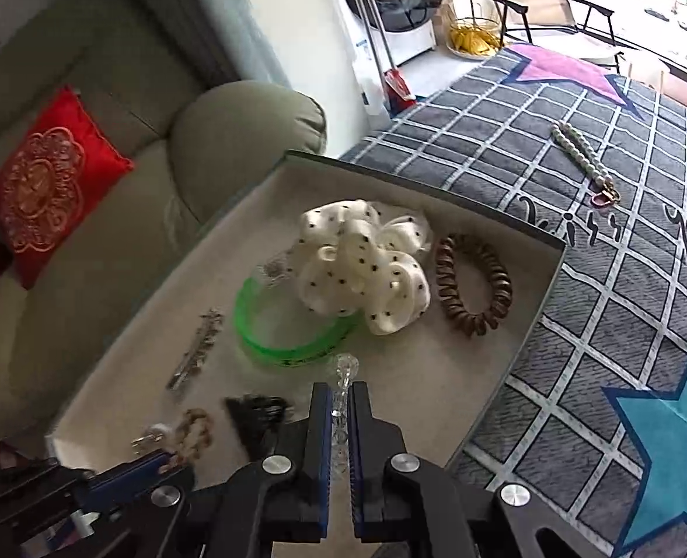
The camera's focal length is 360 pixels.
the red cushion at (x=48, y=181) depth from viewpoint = 60.4 centimeters
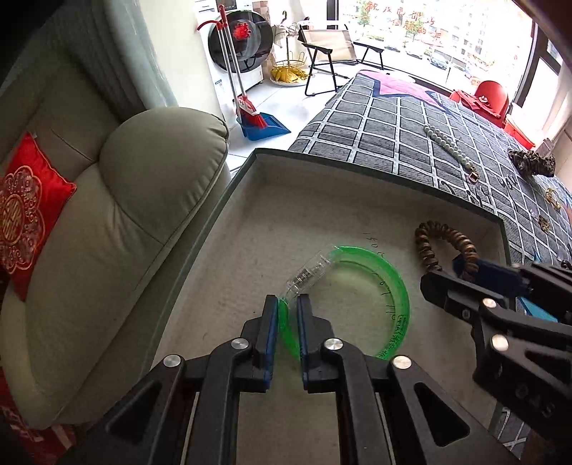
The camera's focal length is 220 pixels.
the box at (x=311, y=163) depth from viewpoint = 14.8 centimeters
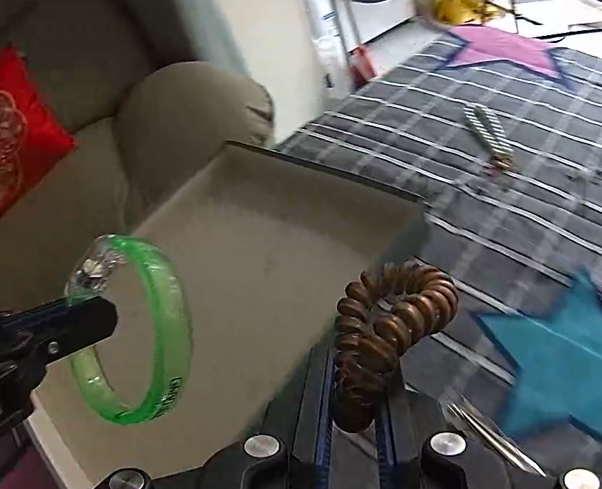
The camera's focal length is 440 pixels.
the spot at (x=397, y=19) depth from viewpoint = 180.6 centimeters
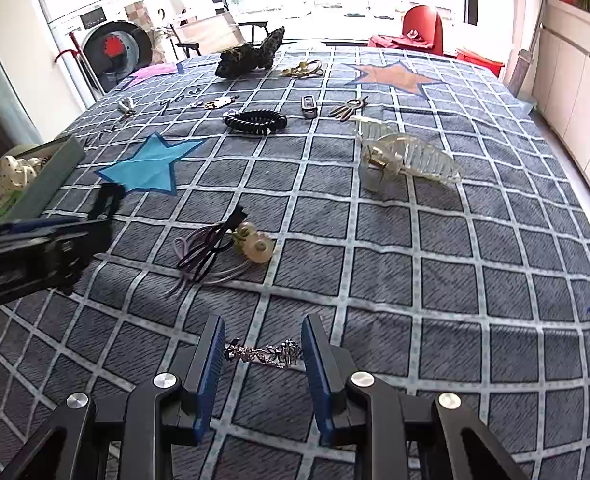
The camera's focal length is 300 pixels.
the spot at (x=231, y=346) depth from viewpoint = 14.4 centimeters
